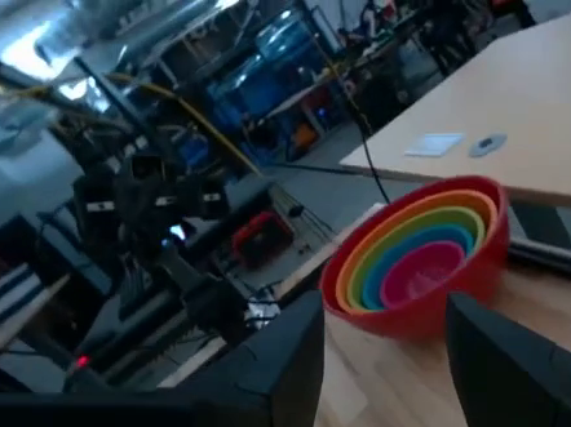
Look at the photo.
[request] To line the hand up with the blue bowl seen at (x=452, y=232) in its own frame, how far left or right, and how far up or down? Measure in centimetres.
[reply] Right 12.6cm, down 13.0cm
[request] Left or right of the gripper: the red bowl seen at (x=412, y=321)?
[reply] Right
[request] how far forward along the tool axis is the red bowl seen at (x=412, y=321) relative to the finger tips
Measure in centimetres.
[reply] 28.4cm
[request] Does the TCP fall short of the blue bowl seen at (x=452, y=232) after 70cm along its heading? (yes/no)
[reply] No
